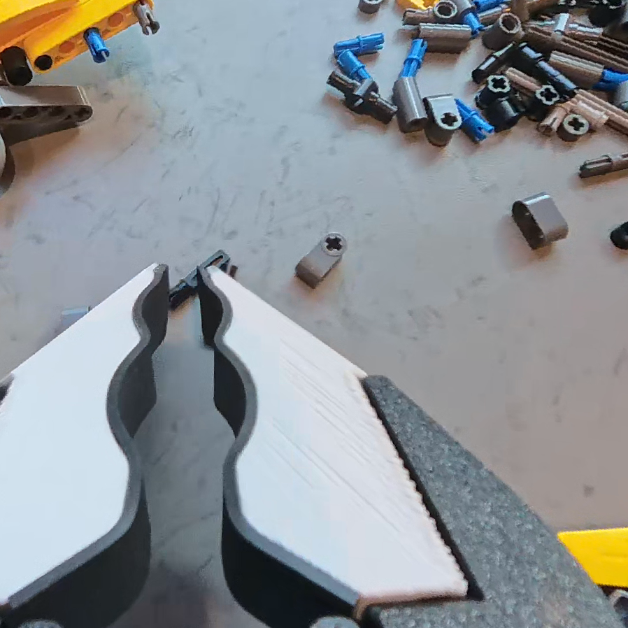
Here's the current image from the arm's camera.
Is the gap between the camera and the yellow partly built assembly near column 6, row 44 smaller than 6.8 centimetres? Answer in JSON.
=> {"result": false}
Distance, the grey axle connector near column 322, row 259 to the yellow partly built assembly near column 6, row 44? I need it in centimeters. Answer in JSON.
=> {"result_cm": 11.1}
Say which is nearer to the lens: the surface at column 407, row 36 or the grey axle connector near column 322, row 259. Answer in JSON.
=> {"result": "grey axle connector near column 322, row 259"}
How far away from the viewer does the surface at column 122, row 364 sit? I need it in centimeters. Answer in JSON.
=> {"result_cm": 9.4}
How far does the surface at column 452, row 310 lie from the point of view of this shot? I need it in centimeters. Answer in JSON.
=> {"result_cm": 17.4}
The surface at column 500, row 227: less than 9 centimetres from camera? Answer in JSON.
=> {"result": false}
